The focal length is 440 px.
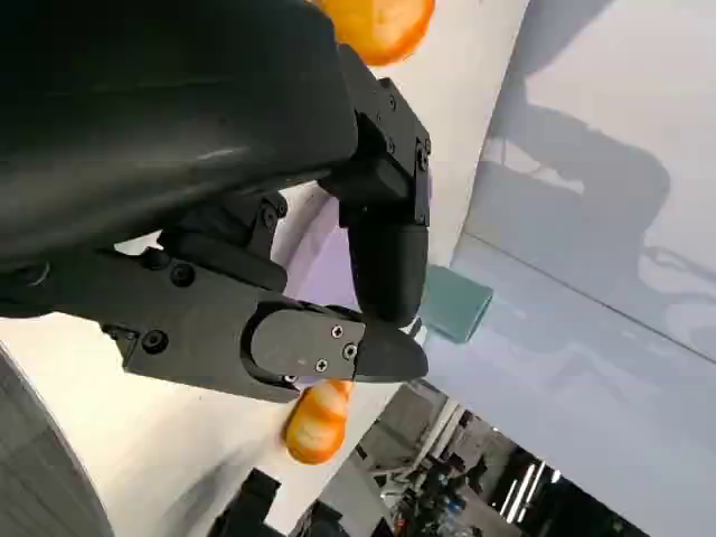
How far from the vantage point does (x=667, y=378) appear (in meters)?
0.570

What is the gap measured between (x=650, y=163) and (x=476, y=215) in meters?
0.220

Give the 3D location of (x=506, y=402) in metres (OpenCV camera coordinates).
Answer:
(0.250, 0.233, 0.773)

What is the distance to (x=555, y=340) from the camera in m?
0.645

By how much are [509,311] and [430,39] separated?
47.1cm

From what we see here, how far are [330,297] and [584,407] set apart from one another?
1.725 feet

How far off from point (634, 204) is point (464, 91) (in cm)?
24.5

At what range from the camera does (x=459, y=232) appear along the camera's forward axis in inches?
25.64

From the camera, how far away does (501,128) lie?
525mm

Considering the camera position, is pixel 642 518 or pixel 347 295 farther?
pixel 642 518

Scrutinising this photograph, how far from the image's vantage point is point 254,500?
0.360m

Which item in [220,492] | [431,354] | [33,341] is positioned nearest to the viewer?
[33,341]

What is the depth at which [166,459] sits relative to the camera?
0.851 ft

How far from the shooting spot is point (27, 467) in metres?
0.972

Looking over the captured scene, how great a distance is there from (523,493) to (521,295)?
9.572 feet

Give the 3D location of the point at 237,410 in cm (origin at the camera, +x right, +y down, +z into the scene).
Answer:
(-9.2, 10.2, 32.0)

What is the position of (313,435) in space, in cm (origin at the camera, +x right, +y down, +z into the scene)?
(-4.7, 15.5, 41.0)

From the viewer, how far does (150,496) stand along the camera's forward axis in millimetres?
262

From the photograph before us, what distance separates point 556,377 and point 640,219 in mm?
291

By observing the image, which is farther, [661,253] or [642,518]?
[642,518]

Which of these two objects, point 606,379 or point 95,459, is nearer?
point 95,459

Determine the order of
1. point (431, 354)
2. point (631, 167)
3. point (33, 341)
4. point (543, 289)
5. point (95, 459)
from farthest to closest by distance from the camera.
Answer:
1. point (431, 354)
2. point (543, 289)
3. point (631, 167)
4. point (95, 459)
5. point (33, 341)

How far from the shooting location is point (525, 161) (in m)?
0.533
